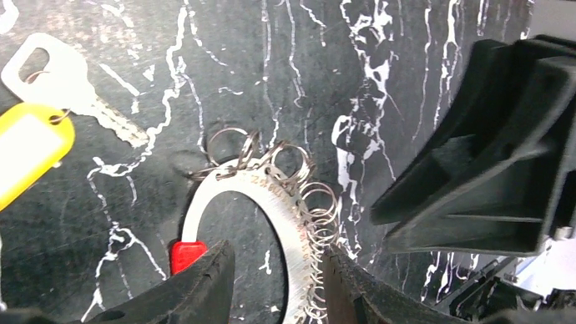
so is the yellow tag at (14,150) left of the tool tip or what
yes
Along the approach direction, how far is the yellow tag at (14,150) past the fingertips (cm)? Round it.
1
